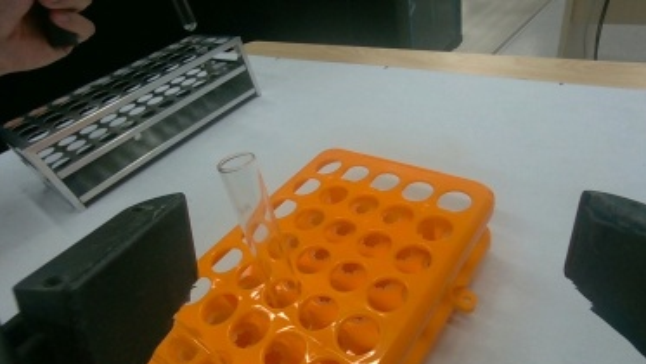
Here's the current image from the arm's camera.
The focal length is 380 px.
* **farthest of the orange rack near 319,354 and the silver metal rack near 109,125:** The silver metal rack
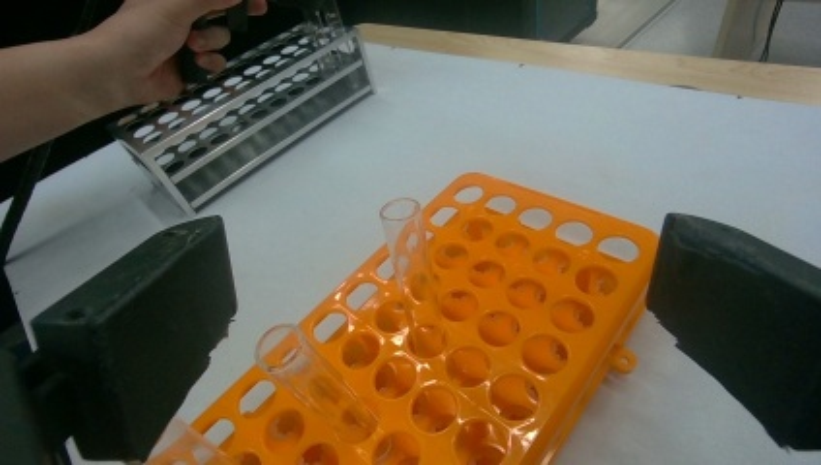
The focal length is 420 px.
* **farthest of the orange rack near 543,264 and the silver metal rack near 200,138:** The silver metal rack
